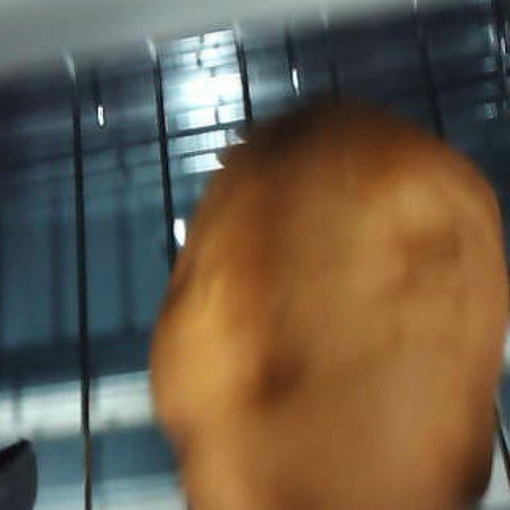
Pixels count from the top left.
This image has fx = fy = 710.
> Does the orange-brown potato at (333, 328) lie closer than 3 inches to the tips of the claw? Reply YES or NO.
YES
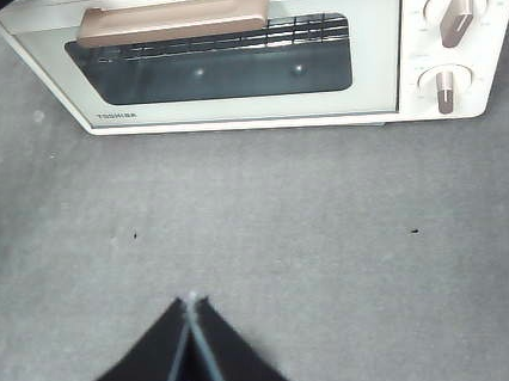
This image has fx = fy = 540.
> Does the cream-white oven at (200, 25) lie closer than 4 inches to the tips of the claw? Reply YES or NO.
NO
